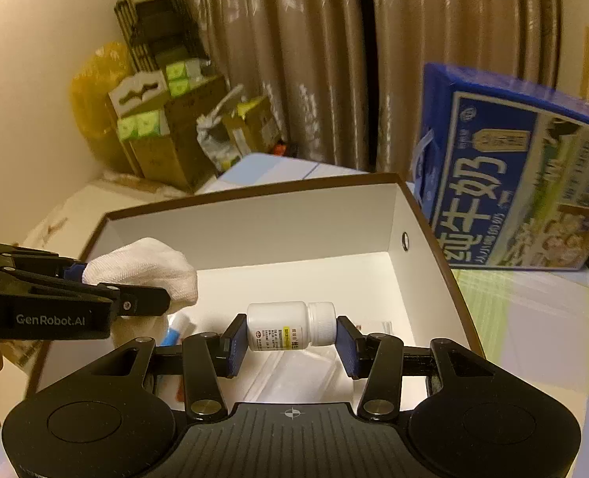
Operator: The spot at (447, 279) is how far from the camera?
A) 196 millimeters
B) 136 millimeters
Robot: A)
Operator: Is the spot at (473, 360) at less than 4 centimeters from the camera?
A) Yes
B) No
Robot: B)
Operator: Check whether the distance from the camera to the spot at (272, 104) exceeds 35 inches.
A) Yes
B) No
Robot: A)
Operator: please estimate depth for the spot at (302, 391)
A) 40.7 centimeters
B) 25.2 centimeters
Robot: B)
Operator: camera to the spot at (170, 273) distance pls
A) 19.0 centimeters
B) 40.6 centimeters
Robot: A)
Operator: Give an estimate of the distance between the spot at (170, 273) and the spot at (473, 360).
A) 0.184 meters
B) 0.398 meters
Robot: A)
